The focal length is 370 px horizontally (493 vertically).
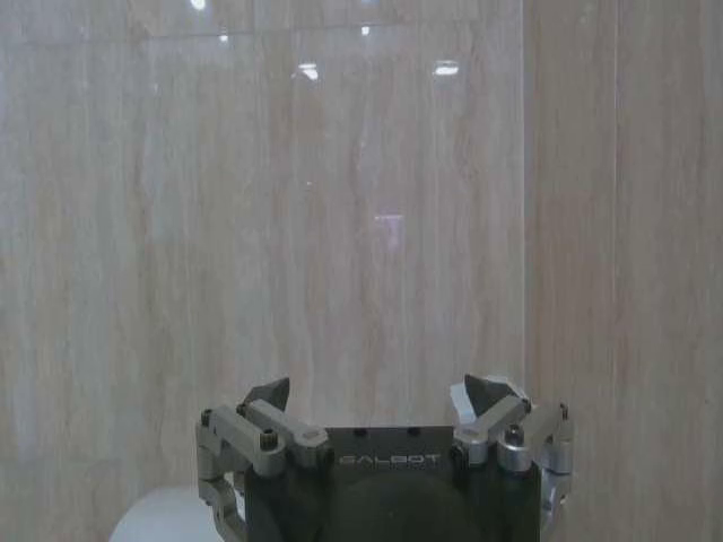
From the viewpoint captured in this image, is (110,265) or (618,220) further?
(110,265)

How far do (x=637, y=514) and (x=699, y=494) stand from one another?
9.0 centimetres

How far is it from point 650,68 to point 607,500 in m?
0.374

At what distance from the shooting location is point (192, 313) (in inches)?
27.06

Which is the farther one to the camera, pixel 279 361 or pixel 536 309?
pixel 279 361

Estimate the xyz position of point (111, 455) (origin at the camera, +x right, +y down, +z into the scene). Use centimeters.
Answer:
(-48.8, 26.1, 70.5)

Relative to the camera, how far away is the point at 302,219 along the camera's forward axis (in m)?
0.671

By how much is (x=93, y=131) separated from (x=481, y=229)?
0.729 metres

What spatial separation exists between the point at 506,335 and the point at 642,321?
0.293 metres

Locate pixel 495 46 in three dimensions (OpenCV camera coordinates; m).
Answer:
(0.236, -0.306, 0.649)

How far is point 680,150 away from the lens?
13.14 inches

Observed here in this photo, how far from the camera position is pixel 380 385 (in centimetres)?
68.5

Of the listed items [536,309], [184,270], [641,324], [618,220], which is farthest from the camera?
[184,270]

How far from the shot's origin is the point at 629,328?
0.401 m

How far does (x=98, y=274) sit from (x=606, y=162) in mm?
836

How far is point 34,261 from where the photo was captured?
69.3 cm

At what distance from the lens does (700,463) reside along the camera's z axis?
12.48 inches

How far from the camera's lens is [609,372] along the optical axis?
0.437 meters

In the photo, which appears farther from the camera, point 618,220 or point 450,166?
point 450,166

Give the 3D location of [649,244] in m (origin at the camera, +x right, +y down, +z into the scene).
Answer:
(0.294, -0.024, 0.372)

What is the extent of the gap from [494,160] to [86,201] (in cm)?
75.6

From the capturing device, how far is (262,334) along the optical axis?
0.686m

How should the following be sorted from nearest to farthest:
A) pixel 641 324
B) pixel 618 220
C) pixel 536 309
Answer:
pixel 641 324
pixel 618 220
pixel 536 309
